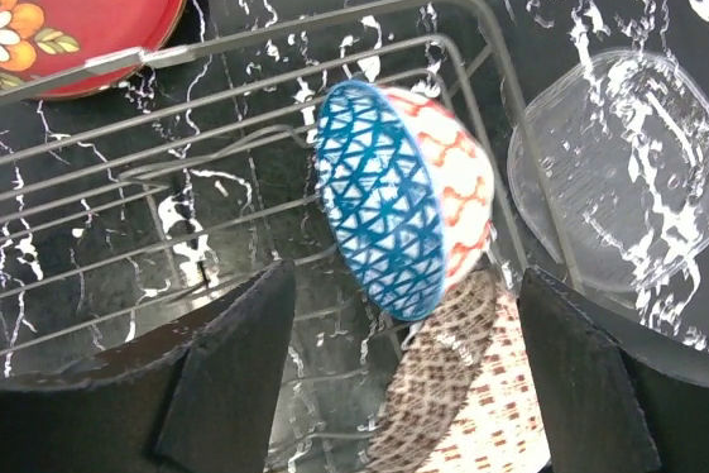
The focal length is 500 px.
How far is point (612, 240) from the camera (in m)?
0.34
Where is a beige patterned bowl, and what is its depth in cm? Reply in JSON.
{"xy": [459, 436], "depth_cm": 19.1}
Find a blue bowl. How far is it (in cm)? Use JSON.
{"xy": [374, 184], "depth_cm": 19.8}
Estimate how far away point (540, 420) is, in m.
0.20
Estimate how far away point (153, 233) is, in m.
0.31
